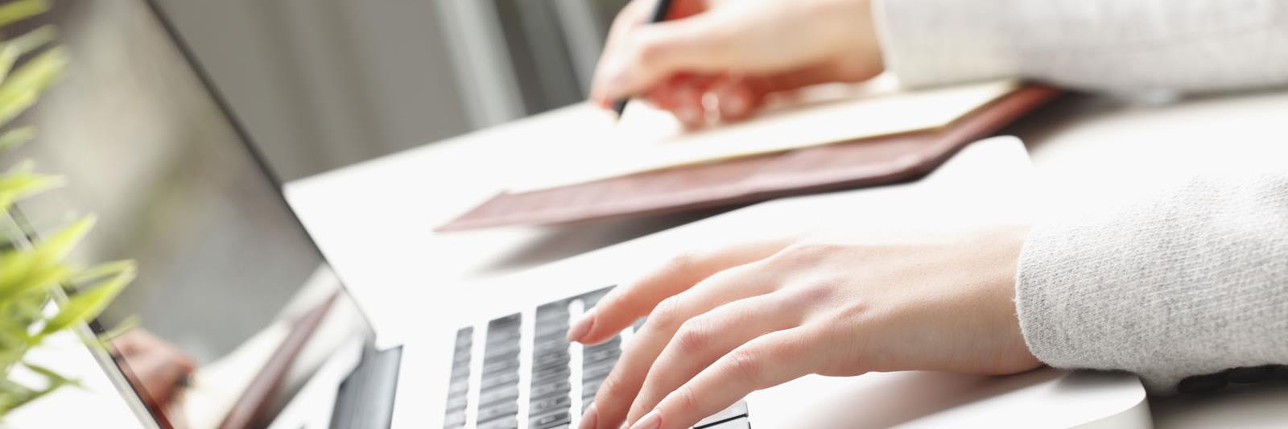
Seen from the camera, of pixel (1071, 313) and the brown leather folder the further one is the brown leather folder.
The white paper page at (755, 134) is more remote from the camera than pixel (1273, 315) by 11.1 inches.
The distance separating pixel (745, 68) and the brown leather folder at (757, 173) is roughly 5.4 inches.
